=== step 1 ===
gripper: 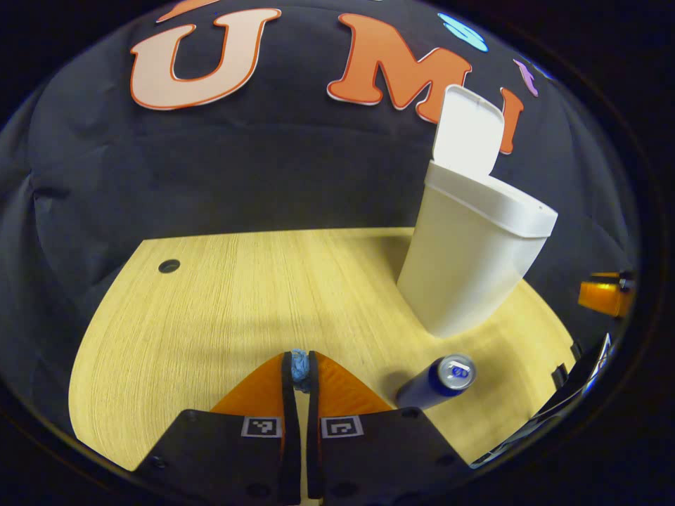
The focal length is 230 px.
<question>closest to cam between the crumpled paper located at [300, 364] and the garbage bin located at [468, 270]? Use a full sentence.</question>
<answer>For the crumpled paper located at [300, 364] versus the garbage bin located at [468, 270], closer to the camera is the crumpled paper.</answer>
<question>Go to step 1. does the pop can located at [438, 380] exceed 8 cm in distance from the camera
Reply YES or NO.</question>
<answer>YES</answer>
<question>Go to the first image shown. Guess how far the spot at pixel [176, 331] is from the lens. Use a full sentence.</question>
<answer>From where the picture was taken, the spot at pixel [176, 331] is about 27.9 cm away.</answer>
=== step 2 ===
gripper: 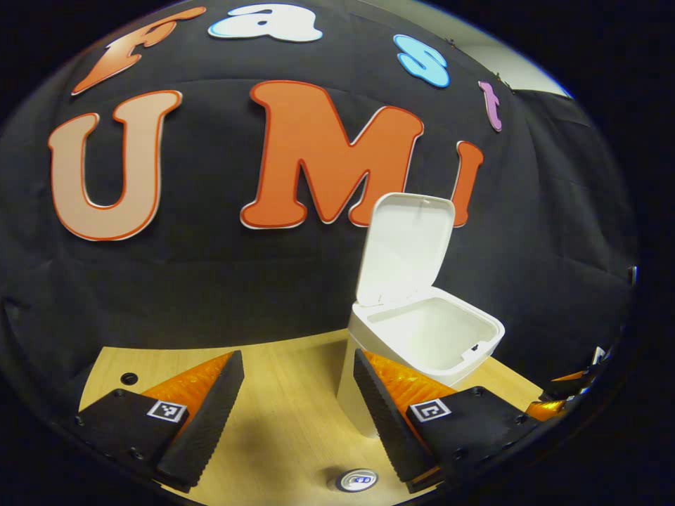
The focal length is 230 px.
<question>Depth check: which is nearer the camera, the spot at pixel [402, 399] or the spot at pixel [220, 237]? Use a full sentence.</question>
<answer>Of the spot at pixel [402, 399] and the spot at pixel [220, 237], the lower depth value goes to the spot at pixel [402, 399].</answer>
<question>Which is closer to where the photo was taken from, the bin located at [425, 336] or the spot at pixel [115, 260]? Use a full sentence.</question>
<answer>Looking at the bin located at [425, 336] and the spot at pixel [115, 260], what sits nearer the lens is the spot at pixel [115, 260].</answer>
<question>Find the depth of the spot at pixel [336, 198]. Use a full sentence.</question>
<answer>The range from the camera to the spot at pixel [336, 198] is 41.3 cm.</answer>
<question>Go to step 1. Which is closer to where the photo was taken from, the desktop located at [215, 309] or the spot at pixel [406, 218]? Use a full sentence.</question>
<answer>Between the desktop located at [215, 309] and the spot at pixel [406, 218], the one that comes first in depth is the desktop located at [215, 309].</answer>
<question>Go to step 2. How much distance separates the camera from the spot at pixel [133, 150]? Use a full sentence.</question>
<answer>Along the camera's viewing axis, the spot at pixel [133, 150] is 20.1 cm out.</answer>
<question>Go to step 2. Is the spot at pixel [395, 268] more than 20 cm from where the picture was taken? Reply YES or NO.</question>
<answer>YES</answer>
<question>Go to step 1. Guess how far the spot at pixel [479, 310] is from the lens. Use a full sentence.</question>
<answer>The camera sees the spot at pixel [479, 310] at a depth of 31.7 cm.</answer>
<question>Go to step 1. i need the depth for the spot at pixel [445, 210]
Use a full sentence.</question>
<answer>The scene depth at the spot at pixel [445, 210] is 30.8 cm.</answer>
